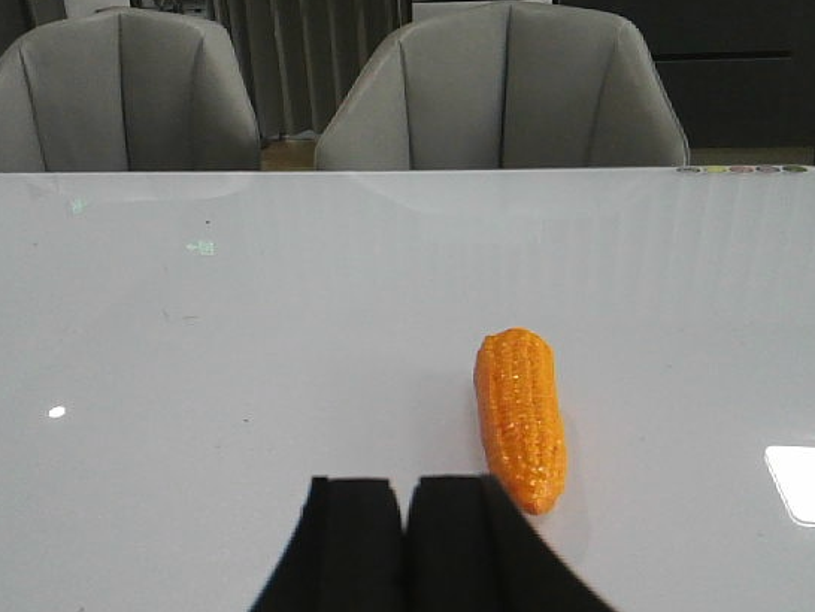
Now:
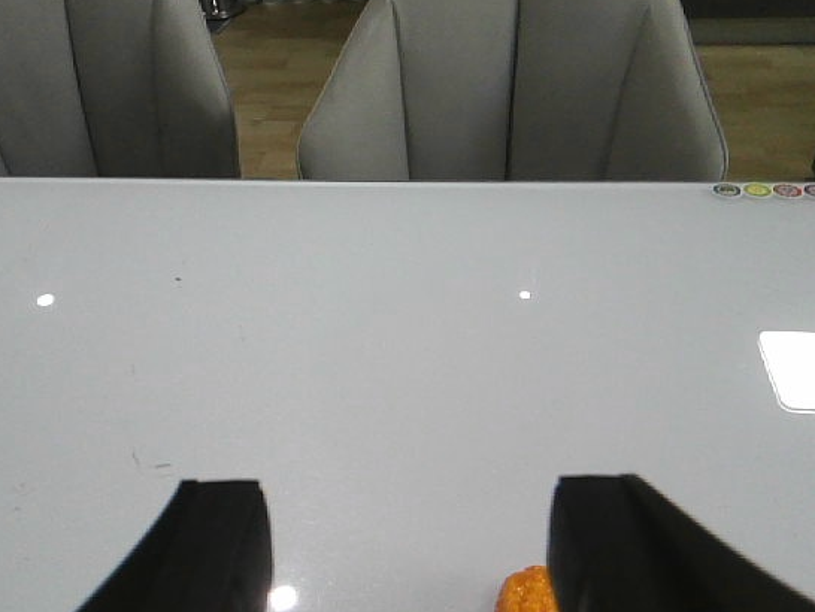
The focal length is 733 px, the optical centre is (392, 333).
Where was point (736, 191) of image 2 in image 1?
[697, 170]
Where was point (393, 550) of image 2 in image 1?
[389, 359]
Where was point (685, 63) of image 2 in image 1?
[650, 82]
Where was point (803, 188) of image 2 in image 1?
[755, 168]
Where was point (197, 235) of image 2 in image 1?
[225, 199]
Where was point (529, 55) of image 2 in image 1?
[516, 85]
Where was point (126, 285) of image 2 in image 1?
[162, 226]
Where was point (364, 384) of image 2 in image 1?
[368, 275]
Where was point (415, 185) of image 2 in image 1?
[417, 172]
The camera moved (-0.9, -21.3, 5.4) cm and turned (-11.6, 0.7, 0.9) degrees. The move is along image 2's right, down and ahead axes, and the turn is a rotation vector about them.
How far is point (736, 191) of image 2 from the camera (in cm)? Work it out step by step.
In image 1: (697, 170)
Lens distortion: small
Corrected for the turn = (697, 170) rotated by (11.6, -0.7, -0.9) degrees = (703, 1)
Parallax in y = 1 - 191 = -190 px
Pixels from centre = 1 - 333 = -332 px
Depth = (focal length * move down - pixels from centre * move ahead) / parallax = (733 * (-21.3) - (-332) * 5.4) / (-190) = (-15612.9 - (-1792.8)) / (-190) = -13820.1 / (-190) = 72.7 cm
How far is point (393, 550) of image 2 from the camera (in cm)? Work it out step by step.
In image 1: (389, 359)
Lens distortion: small
Corrected for the turn = (389, 359) rotated by (11.6, -0.7, -0.9) degrees = (379, 210)
Parallax in y = 210 - 550 = -340 px
Pixels from centre = 210 - 333 = -123 px
Depth = (focal length * move down - pixels from centre * move ahead) / parallax = (733 * (-21.3) - (-123) * 5.4) / (-340) = (-15612.9 - (-664.2)) / (-340) = -14948.7 / (-340) = 44.0 cm
